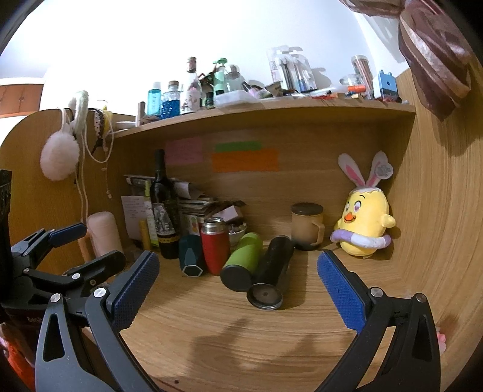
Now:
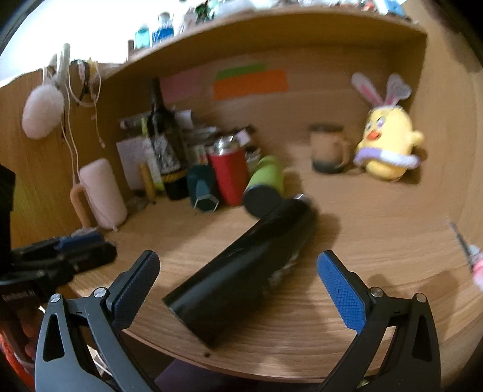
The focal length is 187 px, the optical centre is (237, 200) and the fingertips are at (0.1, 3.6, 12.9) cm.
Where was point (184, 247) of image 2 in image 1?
[170, 303]
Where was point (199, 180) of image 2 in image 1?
[189, 248]
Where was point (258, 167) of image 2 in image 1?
[239, 244]
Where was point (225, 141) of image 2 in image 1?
[212, 222]
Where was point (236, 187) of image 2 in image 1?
[217, 261]
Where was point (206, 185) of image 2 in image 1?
[193, 254]
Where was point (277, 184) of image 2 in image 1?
[251, 264]
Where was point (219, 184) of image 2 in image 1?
[205, 255]
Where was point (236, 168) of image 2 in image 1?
[220, 245]
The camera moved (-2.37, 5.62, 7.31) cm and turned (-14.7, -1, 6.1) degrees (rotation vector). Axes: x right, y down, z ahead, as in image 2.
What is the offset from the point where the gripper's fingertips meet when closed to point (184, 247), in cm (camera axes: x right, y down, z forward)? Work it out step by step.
Match in image 1: (170, 303)
Lens distortion: too large to triangulate
Estimated depth ≈ 27.4 cm
Right of the camera ≈ -8.3 cm
Down from the camera ≈ 7.2 cm
From the fingertips = (right, down, depth) - fingertips = (-8.3, 7.2, 27.4) - (0.1, 3.6, 12.9) = (-8.4, 3.6, 14.5) cm
Between the fingers? no
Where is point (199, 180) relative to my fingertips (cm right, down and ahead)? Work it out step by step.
Match in image 1: (189, 248)
Lens distortion: too large to triangulate
Estimated depth ≈ 35.2 cm
Right of the camera ≈ -7.4 cm
Down from the camera ≈ -3.9 cm
From the fingertips = (right, down, depth) - fingertips = (-7.4, -3.9, 35.2) - (0.1, 3.6, 12.9) = (-7.5, -7.5, 22.3) cm
Between the fingers? no
